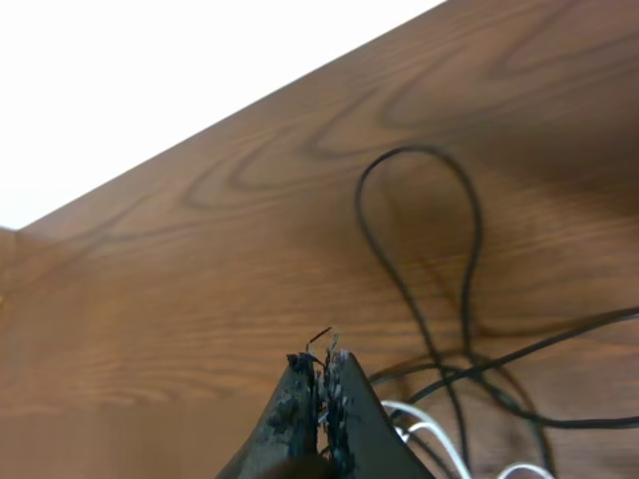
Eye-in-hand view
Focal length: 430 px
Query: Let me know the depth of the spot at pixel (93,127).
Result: 58 cm.
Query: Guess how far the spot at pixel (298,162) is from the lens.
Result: 48 cm.
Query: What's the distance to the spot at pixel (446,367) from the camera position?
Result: 33 cm.
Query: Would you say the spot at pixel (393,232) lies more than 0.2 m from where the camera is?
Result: Yep.
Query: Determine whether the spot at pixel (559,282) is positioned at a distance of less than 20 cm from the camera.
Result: Nope.
